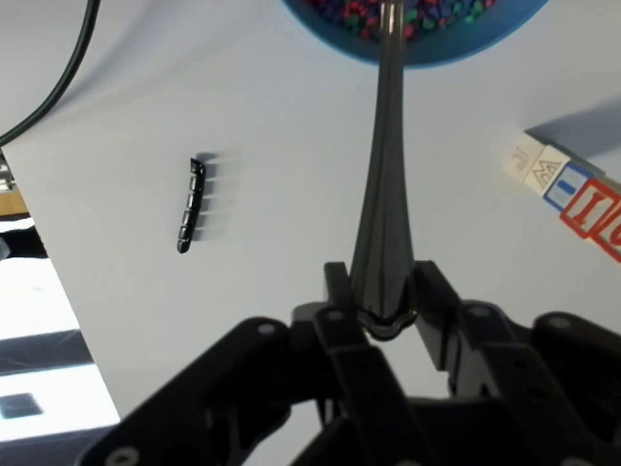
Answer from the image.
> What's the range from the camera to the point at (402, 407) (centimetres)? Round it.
around 8 centimetres
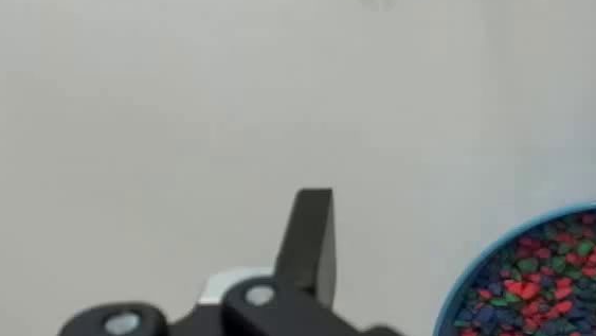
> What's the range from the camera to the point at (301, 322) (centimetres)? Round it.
around 11 centimetres
